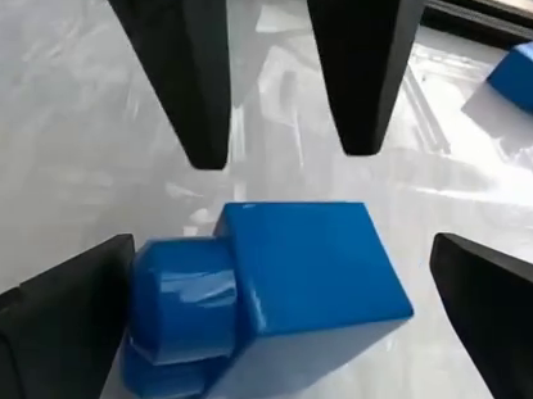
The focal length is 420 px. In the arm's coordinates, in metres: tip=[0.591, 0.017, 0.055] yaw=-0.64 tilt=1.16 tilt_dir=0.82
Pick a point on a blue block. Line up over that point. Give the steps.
Blue block: at (266, 299)
Spot straight below the gripper: (283, 260)
Error right in the picture: about -0.010 m
Error up in the picture: about -0.021 m
Picture right, in the arm's axes = (cos(yaw), sin(yaw)) = (cos(-0.64), sin(-0.64)) = (0.802, -0.597)
Picture up, in the arm's axes = (-sin(yaw), cos(yaw)) = (0.597, 0.802)
Move = error right * picture right + error up * picture up = -0.010 * (0.802, -0.597) + (-0.021) * (0.597, 0.802) = (-0.021, -0.011) m
Target = tip + move = (0.591, 0.017) + (-0.021, -0.011) = (0.570, 0.006) m
Length of the move = sqrt((-0.021)^2 + (-0.011)^2) = 0.024 m
Lined up to begin with (within 0.02 m)? 0.024 >= 0.02, so no
